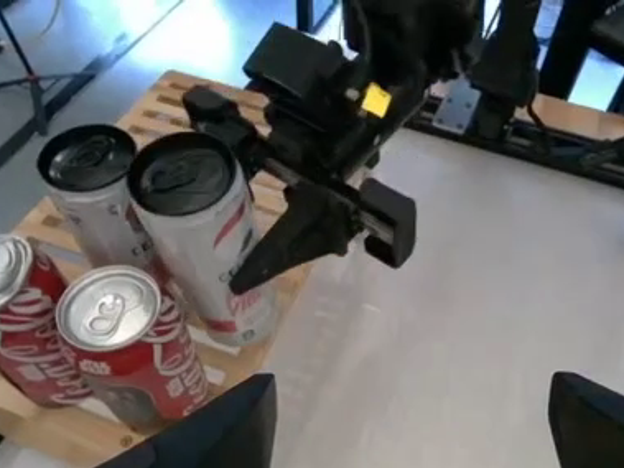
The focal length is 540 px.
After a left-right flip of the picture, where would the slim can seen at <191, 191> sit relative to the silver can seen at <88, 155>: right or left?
left
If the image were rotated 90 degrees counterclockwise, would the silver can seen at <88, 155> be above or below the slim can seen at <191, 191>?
below
